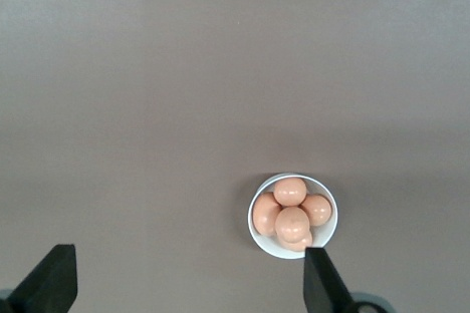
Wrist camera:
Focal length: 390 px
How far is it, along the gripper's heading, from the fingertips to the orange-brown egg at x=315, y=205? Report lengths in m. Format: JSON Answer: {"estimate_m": 0.333}
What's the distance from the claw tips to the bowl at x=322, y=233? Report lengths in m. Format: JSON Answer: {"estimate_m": 0.396}
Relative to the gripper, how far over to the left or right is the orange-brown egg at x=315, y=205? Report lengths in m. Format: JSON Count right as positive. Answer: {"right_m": 0.140}
